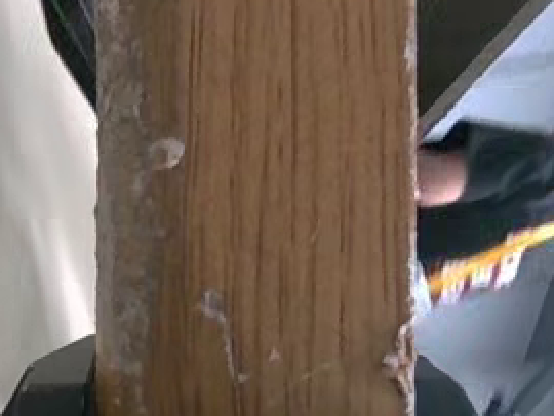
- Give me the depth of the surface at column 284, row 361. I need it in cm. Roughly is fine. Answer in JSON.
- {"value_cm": 7}
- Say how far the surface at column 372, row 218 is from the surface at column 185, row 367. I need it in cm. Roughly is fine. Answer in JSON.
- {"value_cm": 2}
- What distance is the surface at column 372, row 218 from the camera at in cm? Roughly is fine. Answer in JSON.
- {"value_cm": 7}
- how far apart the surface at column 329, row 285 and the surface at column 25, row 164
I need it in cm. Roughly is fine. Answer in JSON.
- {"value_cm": 27}
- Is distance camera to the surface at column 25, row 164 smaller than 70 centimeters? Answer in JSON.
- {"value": true}
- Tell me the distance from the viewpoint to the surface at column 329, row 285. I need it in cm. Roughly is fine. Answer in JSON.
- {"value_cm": 7}
